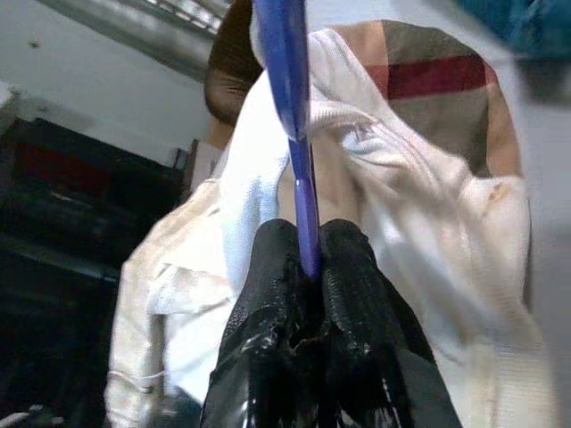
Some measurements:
Which is at less depth: the point at (436,149) or the point at (344,293)?
point at (344,293)
Which is at less depth: the point at (161,323) or the point at (204,295)?
point at (204,295)
Which is at less depth: the point at (138,415) or the point at (412,320)?
point at (412,320)
Is the camera more than 20 centimeters away from the point at (165,351)?
yes
